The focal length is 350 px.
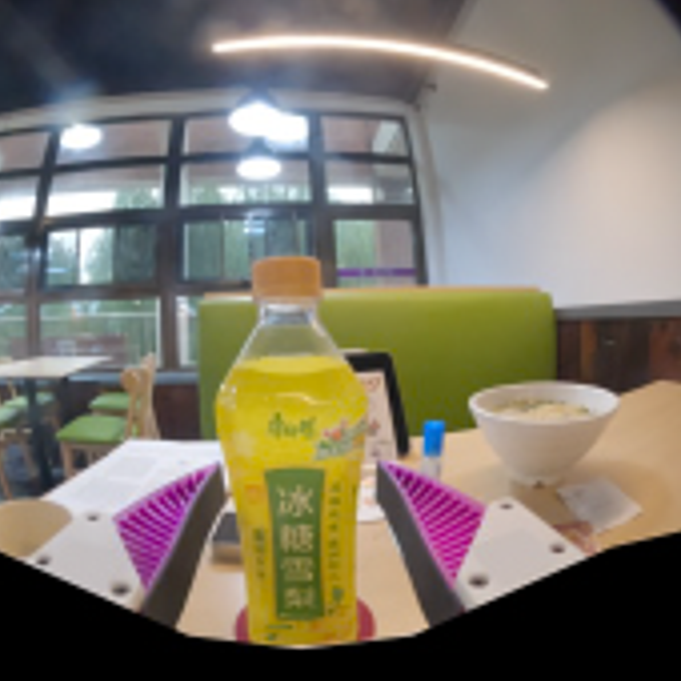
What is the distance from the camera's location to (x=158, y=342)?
104.78 inches

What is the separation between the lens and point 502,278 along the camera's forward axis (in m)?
1.930

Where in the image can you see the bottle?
(294, 446)

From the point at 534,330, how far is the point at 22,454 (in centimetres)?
290.3

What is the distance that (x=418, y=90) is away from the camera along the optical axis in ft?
8.659

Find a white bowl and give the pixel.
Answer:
(542,422)

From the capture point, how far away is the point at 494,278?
202.6cm

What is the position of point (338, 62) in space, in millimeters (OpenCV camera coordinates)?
(61, -2391, 2302)

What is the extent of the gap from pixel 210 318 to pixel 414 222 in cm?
255.3

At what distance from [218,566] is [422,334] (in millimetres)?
1015

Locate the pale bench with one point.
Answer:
[654,446]

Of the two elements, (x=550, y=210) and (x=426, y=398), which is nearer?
(x=426, y=398)

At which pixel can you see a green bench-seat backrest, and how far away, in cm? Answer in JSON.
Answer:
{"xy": [414, 334], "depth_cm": 113.2}

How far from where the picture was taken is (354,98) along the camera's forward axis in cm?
275.3

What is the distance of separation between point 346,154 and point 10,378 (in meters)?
3.055

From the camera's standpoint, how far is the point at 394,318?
112.3cm

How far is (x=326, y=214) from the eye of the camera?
2865 mm

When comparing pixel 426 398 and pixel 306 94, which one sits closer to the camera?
pixel 426 398

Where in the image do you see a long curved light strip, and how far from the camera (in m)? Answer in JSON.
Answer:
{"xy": [378, 46], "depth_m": 0.813}

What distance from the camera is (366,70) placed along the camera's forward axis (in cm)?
240.1

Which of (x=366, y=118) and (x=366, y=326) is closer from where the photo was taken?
(x=366, y=326)

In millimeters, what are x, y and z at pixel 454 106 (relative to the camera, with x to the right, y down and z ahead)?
(928, -1759, 2116)
